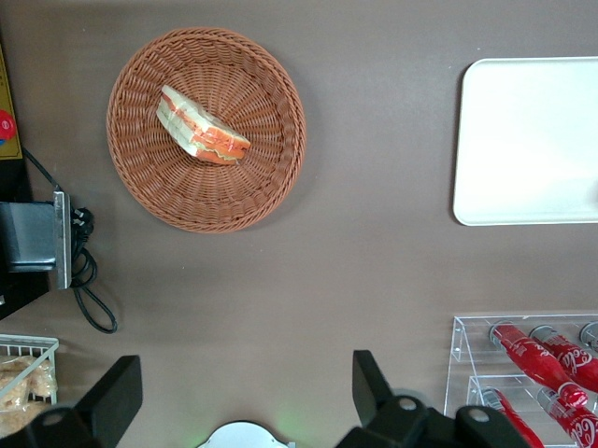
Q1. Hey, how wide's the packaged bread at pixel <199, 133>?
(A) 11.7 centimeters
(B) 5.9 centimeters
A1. B

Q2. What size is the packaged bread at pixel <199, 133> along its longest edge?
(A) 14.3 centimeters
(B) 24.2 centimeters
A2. A

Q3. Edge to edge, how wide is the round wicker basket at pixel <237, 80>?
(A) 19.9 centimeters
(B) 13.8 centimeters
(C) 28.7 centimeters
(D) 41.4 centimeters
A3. C

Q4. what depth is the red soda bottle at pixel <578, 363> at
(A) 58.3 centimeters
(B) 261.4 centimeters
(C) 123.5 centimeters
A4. A

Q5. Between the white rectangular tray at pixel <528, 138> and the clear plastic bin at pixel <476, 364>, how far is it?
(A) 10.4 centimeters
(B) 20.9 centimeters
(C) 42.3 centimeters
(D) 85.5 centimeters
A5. C

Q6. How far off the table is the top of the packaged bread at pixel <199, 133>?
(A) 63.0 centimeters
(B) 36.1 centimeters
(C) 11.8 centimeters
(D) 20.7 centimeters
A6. C

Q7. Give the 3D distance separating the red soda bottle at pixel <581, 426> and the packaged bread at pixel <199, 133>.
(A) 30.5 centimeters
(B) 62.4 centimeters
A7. B

